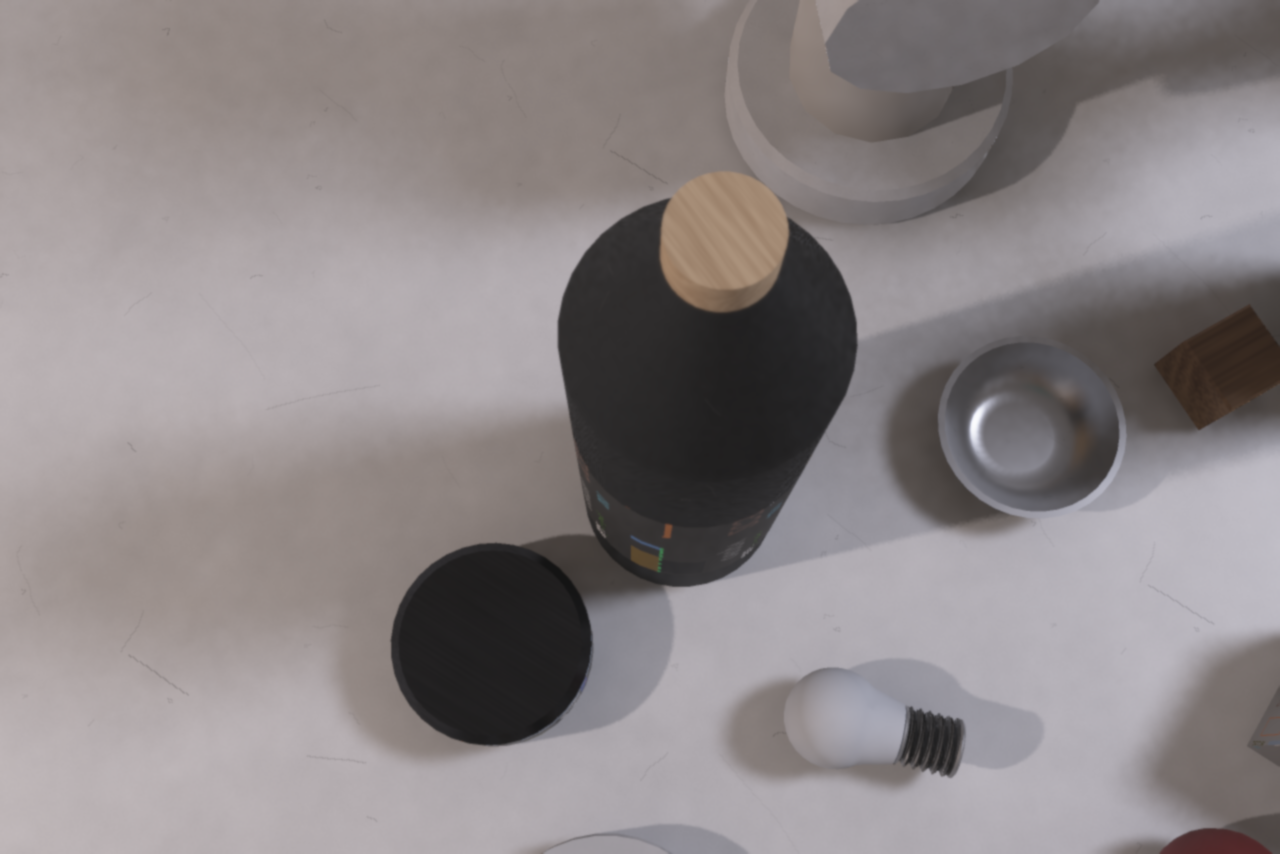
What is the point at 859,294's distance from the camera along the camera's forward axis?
64.7 cm

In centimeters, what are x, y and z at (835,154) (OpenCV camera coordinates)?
(9.0, -12.5, 62.7)

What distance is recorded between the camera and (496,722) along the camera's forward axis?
0.56 metres

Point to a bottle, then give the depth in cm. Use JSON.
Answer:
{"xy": [700, 374], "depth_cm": 35.6}

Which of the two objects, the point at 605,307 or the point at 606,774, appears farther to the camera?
the point at 606,774

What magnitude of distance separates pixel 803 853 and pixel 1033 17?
35.3 centimetres

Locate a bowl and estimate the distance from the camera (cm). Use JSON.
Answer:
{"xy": [1032, 427], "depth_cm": 62.7}

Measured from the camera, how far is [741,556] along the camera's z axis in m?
0.57

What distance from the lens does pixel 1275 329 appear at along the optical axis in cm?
64.4

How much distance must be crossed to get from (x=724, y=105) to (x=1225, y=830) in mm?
396

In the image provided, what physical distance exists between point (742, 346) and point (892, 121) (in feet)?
0.98

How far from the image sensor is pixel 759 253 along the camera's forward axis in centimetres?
32.0

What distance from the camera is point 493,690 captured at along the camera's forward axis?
567 millimetres

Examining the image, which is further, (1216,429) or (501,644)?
(1216,429)

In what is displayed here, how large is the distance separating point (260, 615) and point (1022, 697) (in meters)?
0.34

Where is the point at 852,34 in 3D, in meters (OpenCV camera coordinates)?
(0.077, -0.142, 0.494)

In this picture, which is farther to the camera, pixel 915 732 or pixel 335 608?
pixel 335 608

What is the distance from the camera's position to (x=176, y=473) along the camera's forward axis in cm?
62.4

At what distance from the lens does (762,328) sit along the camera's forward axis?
348 mm
